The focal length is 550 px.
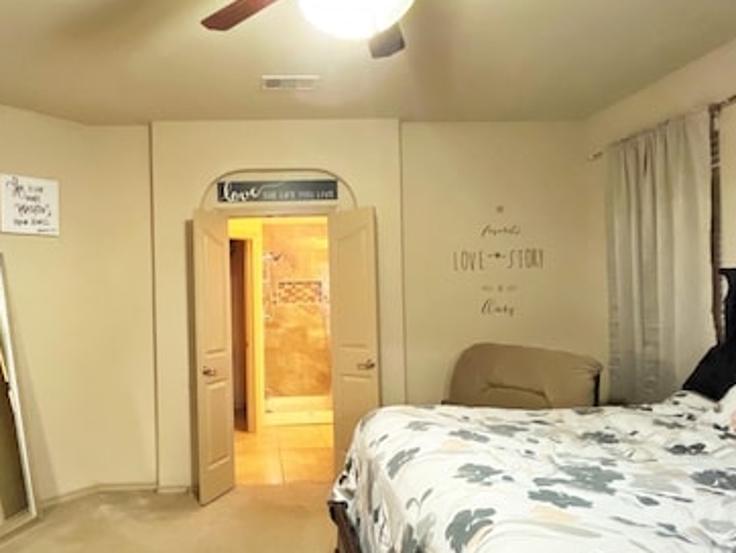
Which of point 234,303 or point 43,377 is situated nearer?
point 43,377

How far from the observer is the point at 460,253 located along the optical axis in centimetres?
411

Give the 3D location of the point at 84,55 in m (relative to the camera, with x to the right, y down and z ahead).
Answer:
(-1.39, -1.07, 2.50)

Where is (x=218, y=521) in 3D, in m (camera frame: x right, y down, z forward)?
(-0.91, 1.47, 3.08)

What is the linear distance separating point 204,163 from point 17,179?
46.9 inches

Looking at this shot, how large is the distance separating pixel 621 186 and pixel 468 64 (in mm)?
1333

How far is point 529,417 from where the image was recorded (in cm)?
254

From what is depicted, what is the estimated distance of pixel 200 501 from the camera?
3.32 metres

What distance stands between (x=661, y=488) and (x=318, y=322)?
4.87 metres

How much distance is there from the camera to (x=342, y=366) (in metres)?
3.76

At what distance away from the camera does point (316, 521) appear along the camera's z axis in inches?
124

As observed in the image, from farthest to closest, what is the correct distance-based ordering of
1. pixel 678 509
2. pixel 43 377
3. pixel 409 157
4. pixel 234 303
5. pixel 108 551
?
pixel 234 303 → pixel 409 157 → pixel 43 377 → pixel 108 551 → pixel 678 509

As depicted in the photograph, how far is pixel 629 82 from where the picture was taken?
352 cm

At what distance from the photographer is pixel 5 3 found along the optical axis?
201cm

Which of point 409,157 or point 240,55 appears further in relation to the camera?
point 409,157

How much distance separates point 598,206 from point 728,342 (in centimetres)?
147

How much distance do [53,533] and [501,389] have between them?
282cm

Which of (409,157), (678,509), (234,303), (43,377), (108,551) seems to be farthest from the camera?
(234,303)

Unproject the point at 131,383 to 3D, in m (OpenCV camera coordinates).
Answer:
(-1.67, 0.75, 3.55)

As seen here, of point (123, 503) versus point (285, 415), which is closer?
point (123, 503)

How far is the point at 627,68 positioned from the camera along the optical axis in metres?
3.29

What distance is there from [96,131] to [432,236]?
2.47m

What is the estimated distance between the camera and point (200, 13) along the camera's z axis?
2.23m
